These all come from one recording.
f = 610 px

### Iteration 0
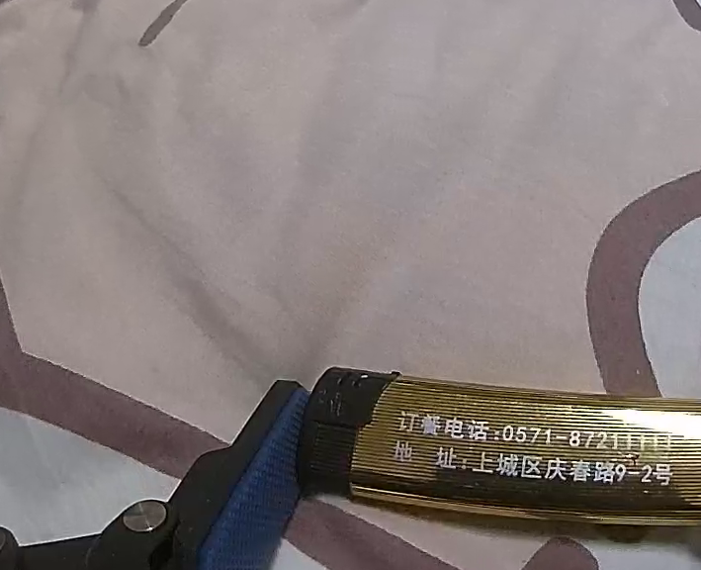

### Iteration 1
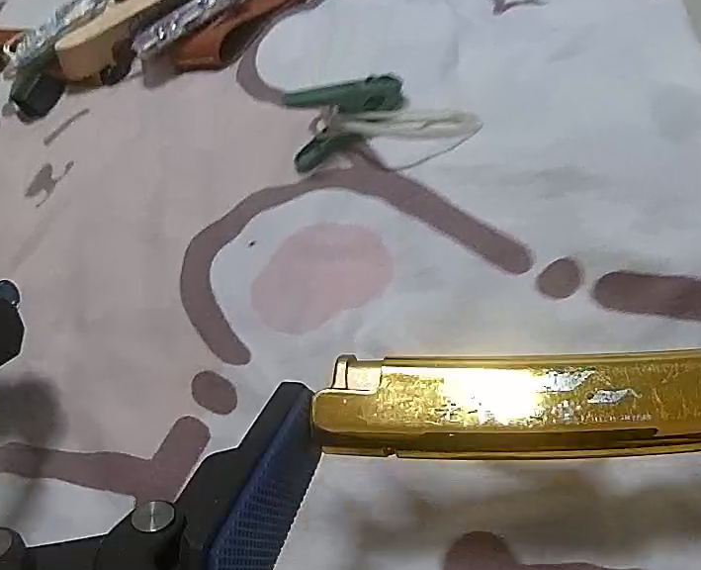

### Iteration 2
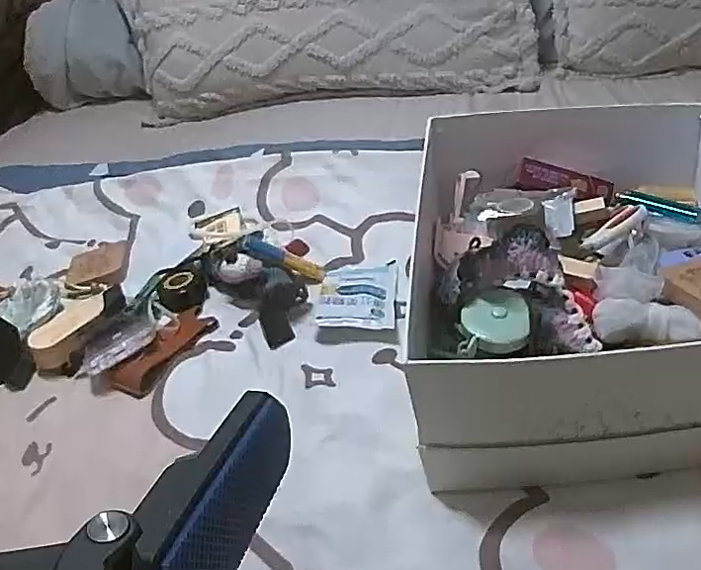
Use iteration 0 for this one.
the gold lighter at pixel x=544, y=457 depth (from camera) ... 0.096 m
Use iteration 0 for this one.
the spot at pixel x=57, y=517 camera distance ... 0.106 m
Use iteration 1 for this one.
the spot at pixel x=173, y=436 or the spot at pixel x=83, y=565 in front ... The spot at pixel x=83, y=565
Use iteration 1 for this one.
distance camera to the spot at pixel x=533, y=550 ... 0.119 m
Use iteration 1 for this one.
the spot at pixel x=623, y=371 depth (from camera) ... 0.101 m
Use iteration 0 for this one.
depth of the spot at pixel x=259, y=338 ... 0.122 m
